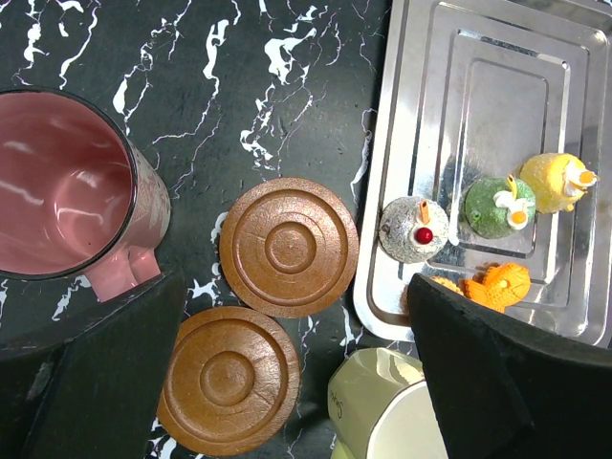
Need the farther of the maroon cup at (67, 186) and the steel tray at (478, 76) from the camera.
steel tray
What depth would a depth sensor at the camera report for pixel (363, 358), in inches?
10.7
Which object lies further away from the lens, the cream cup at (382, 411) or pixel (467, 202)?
pixel (467, 202)
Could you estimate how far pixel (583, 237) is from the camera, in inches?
14.1
